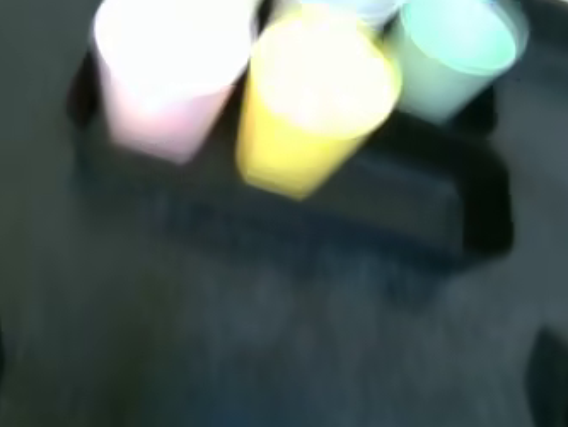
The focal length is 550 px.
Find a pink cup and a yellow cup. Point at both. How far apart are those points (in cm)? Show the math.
Pink cup: at (173, 52), depth ≈ 29.8 cm
Yellow cup: at (324, 82), depth ≈ 29.8 cm
Difference across the image ≈ 8.3 cm
Depth difference = 29.8 - 29.8 = 0.0 cm
Straight-line distance = sqrt(difference across the image^2 + depth difference^2) = sqrt(8.3^2 + 0.0^2) = 8.3 cm
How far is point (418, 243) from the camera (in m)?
0.296
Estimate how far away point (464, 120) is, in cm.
37.2
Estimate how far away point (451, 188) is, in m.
0.364
